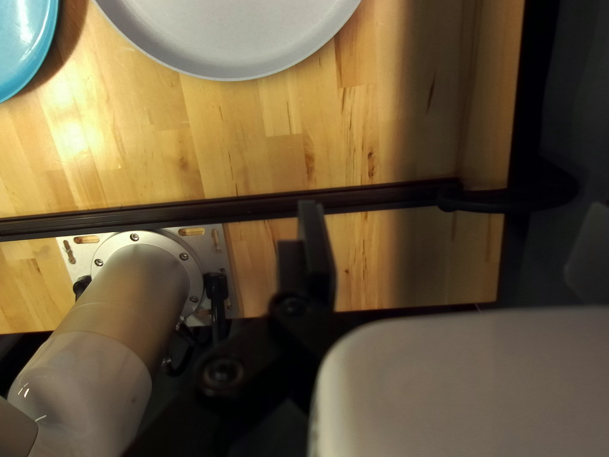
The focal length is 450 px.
Query: Would you say the point at x=412, y=76 or the point at x=492, y=256 is farther from the camera?
Result: Of the point at x=412, y=76 and the point at x=492, y=256, the one with the larger depth is the point at x=492, y=256.
Query: Does the camera see the point at x=558, y=390 from a shorter distance than the point at x=526, y=276?
Result: Yep.
Query: Estimate the real-world distance between the point at x=506, y=397 and the point at x=412, y=76.
Result: The distance from the point at x=506, y=397 to the point at x=412, y=76 is 0.38 m.
Query: Between the point at x=506, y=397 and the point at x=325, y=248, which is further from where the shot was taken?
Result: Between the point at x=506, y=397 and the point at x=325, y=248, the one that lies farther from the camera is the point at x=325, y=248.
Query: Any idea how far the point at x=526, y=276 is from the point at x=500, y=314?
Result: The segment joining the point at x=526, y=276 and the point at x=500, y=314 has a length of 0.53 m.
Query: What's the distance between the point at x=325, y=248 and the point at x=492, y=256?
Result: Between the point at x=325, y=248 and the point at x=492, y=256, the distance is 0.41 m.
